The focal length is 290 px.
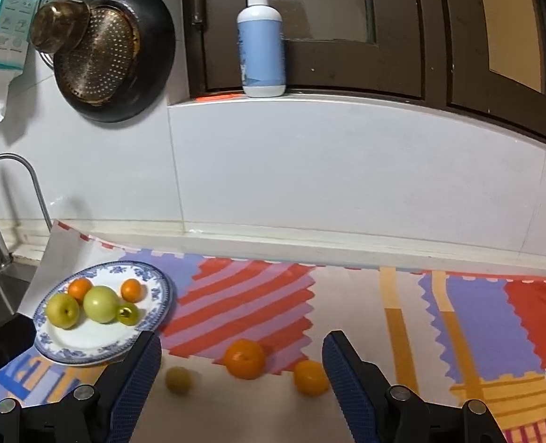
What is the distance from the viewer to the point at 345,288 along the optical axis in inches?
15.40

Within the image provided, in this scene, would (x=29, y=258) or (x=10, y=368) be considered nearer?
(x=10, y=368)

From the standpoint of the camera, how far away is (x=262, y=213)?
430mm

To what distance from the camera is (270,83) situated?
356 mm

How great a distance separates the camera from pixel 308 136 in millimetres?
370

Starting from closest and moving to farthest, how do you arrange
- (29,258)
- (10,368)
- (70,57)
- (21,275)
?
(10,368)
(70,57)
(21,275)
(29,258)

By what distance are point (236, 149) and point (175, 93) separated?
13.1cm

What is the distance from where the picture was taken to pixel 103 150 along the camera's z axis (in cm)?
41.8

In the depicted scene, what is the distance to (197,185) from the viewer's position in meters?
0.42

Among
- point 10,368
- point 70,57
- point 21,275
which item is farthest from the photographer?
point 21,275

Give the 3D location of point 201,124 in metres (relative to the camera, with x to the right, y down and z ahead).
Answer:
(-0.096, -0.138, 0.382)

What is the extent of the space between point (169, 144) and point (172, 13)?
8.21 inches

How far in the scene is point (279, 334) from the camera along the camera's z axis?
32.0cm

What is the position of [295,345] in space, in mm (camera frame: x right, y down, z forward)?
(28, 138, 305)

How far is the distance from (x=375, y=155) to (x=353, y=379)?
1.104ft

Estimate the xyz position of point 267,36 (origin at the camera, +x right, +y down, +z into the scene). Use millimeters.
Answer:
(-1, -243, 324)

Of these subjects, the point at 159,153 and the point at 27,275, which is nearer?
the point at 159,153

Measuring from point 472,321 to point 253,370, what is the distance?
0.31m

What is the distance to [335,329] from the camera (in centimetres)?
32.7

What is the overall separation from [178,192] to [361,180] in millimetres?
272

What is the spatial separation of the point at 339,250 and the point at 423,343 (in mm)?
180

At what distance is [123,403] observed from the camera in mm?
64

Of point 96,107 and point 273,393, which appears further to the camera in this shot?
point 96,107
